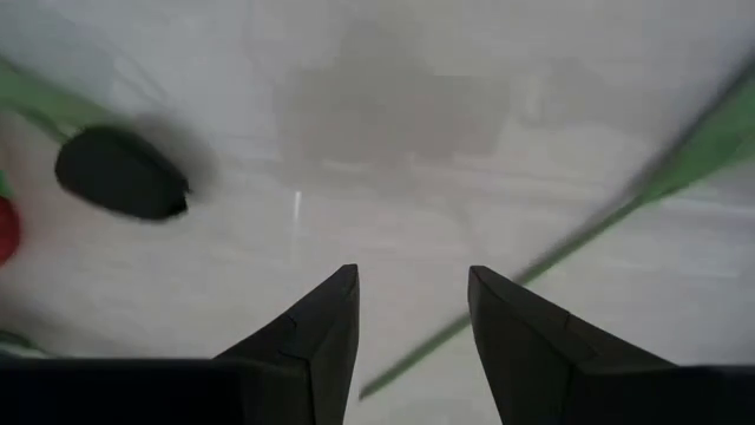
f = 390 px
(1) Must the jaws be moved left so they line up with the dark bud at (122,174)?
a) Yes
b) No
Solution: a
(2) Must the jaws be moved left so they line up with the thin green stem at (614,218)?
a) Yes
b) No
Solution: b
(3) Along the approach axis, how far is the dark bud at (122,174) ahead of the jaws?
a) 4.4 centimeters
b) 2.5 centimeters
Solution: a
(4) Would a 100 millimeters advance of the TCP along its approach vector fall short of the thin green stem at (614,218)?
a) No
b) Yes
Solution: a
